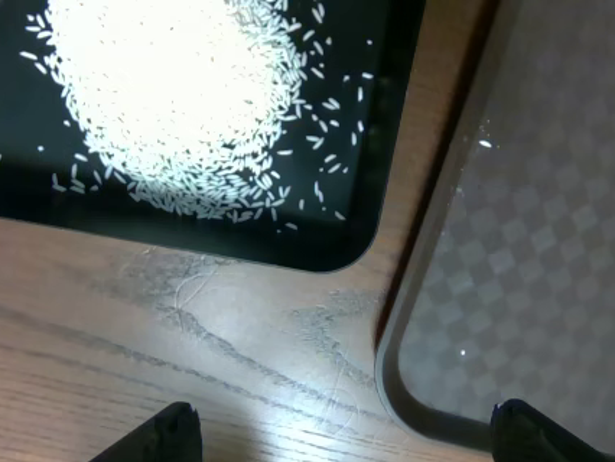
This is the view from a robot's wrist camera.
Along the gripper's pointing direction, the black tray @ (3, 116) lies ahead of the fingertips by 0.155m.
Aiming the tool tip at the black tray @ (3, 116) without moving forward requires 0.159m to the left and 0.037m up.
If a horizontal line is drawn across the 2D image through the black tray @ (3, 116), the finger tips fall below it.
